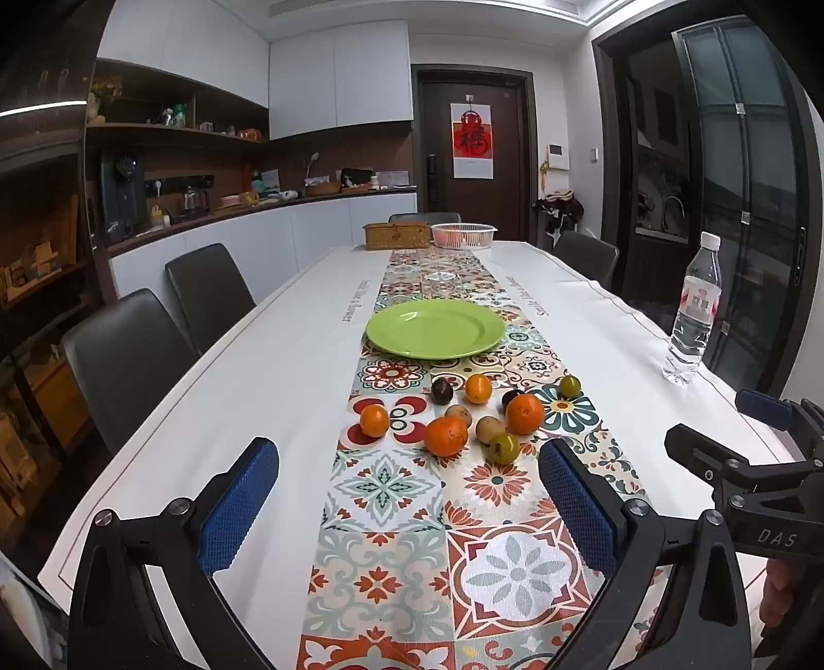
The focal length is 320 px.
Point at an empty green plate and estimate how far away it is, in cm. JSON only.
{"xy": [435, 329], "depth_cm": 52.1}
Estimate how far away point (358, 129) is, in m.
1.808
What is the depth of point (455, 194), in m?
2.367
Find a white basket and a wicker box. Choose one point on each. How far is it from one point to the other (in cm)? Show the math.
White basket: pixel (464, 236), depth ≈ 114.1 cm
Wicker box: pixel (397, 235), depth ≈ 117.6 cm
Gap in the image plane ≈ 25.6 cm
Depth gap = 117.6 − 114.1 = 3.5 cm
Straight-line distance = √(gap in the image plane² + depth gap²) = √(25.6² + 3.5²) = 25.8 cm
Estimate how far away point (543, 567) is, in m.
0.175
